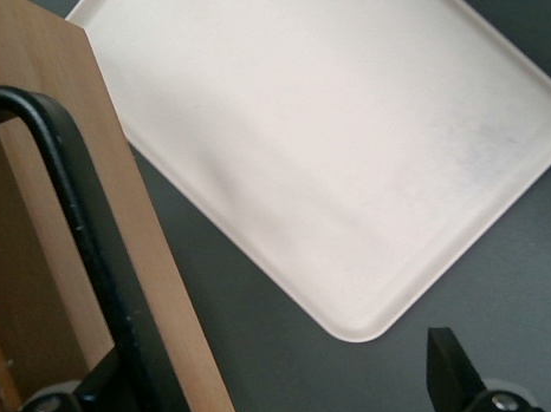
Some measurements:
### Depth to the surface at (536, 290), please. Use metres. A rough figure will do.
Relative to the camera, the surface at (536, 290) sits at a depth of 0.35 m.

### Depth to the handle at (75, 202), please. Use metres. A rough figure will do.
Relative to the camera, the handle at (75, 202) sits at a depth of 0.12 m.

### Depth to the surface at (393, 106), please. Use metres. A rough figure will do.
Relative to the camera, the surface at (393, 106) sits at a depth of 0.36 m.

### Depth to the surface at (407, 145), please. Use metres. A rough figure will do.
Relative to the camera, the surface at (407, 145) sits at a depth of 0.36 m.

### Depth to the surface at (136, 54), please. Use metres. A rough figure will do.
Relative to the camera, the surface at (136, 54) sits at a depth of 0.39 m.

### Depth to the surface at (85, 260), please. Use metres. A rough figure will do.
Relative to the camera, the surface at (85, 260) sits at a depth of 0.12 m.

